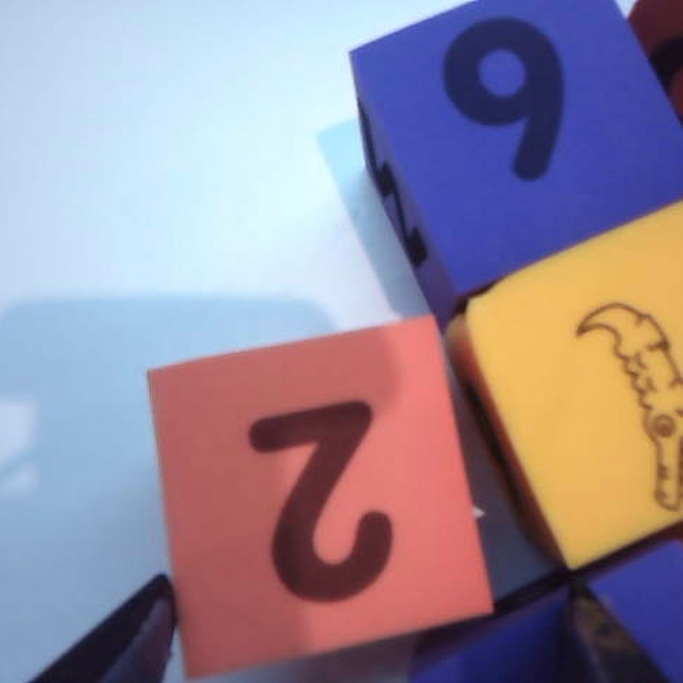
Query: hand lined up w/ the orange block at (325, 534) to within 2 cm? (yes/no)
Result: yes
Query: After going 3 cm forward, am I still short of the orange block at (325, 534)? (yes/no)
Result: no
